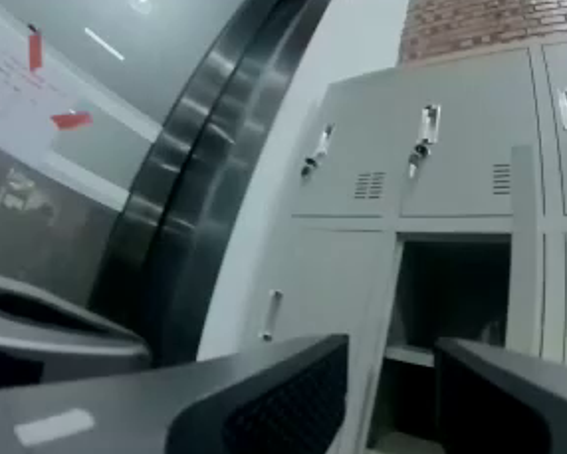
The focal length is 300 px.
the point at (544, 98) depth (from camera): 37.7 centimetres
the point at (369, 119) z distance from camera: 66.8 centimetres
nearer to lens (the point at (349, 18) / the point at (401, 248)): the point at (401, 248)
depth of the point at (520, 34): 81.7 centimetres
